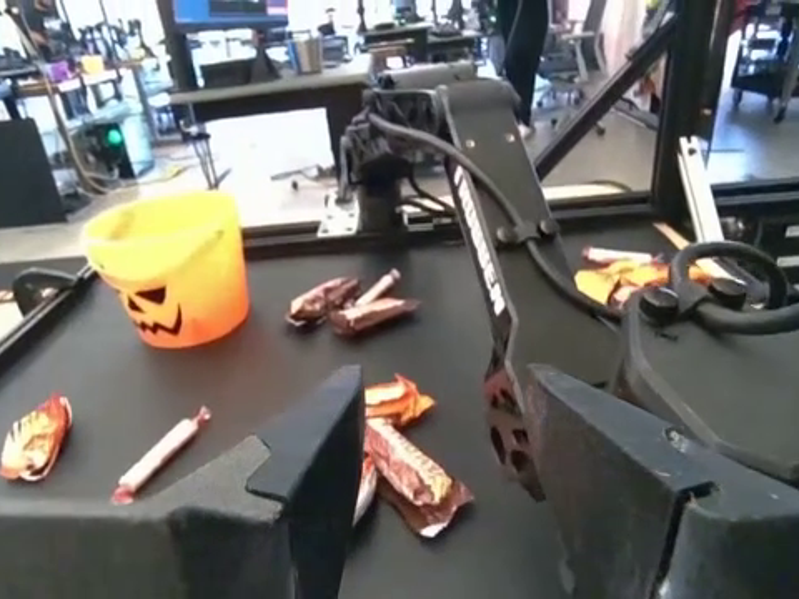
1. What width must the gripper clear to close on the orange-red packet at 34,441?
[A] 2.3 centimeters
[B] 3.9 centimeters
B
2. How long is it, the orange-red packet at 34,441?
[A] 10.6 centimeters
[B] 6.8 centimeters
B
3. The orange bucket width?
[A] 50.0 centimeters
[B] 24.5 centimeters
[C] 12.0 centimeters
C
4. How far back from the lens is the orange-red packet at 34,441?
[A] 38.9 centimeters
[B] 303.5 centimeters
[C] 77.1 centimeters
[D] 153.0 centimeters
A
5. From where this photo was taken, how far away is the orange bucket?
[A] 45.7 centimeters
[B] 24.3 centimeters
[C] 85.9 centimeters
A
